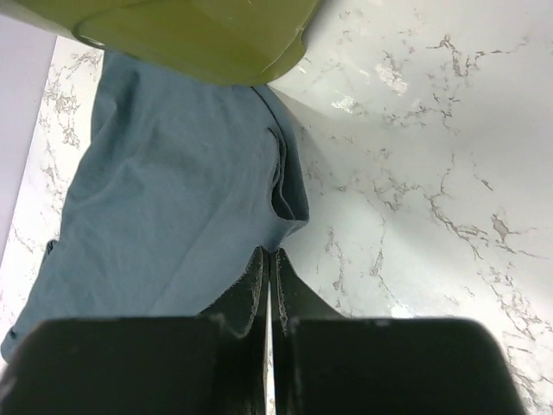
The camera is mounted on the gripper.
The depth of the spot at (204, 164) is 0.28 m.
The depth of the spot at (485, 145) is 0.17 m.
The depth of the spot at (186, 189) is 0.29 m.
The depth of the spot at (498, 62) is 0.16 m.
